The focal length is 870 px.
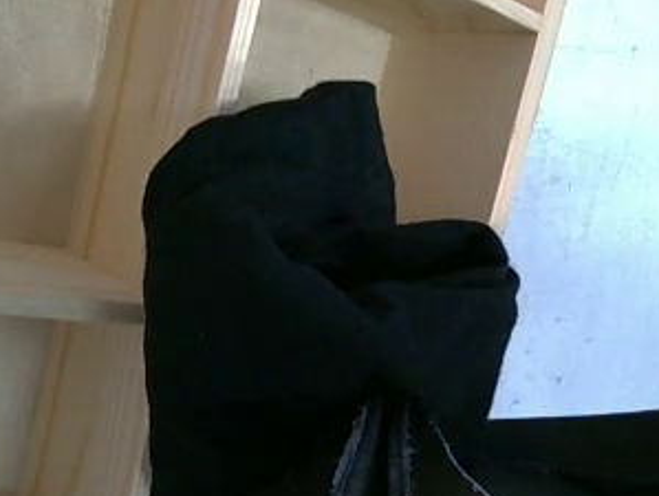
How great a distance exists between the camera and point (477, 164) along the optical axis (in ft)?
0.638

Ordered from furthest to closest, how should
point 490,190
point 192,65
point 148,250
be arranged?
1. point 490,190
2. point 192,65
3. point 148,250

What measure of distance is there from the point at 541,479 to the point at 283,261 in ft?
0.238

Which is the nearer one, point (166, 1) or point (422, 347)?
point (422, 347)

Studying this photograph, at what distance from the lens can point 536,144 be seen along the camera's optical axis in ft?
0.929

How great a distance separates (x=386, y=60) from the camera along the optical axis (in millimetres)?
230

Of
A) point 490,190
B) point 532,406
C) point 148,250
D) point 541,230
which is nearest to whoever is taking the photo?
point 148,250

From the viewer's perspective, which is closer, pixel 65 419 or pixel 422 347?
pixel 422 347

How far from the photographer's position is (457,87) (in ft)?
0.670

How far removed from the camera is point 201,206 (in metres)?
0.131

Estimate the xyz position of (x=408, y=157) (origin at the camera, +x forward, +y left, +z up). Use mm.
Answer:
(215, -20, 22)

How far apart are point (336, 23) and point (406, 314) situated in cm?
10.5

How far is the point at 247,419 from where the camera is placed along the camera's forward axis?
13.3 centimetres

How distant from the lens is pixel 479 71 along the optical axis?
199mm

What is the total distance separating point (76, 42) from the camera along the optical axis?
0.189 m

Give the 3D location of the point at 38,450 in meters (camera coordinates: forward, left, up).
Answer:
(0.199, 0.065, -0.046)

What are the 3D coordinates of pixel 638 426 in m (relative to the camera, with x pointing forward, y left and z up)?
(0.153, -0.057, -0.033)

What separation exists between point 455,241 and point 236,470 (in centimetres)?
5.3

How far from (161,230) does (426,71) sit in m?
0.103

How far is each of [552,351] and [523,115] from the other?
0.147 m

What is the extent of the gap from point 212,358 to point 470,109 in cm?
9.7

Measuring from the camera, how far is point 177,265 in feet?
0.435

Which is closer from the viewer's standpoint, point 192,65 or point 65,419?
point 192,65
